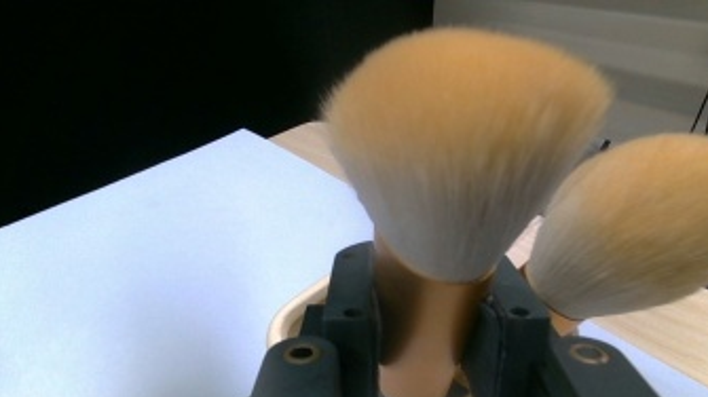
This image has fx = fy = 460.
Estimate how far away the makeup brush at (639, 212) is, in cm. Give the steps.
Real size: about 3.7 cm
Endpoints: (613, 150), (676, 298)
Size in the image = sqrt((676 - 613)^2 + (298 - 150)^2) = 161 px
Depth = focal length * real size / size in the image = 460 * 3.7 / 161 = 10.6 cm
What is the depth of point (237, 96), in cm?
97.5
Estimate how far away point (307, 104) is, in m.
1.088
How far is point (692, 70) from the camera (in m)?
1.073
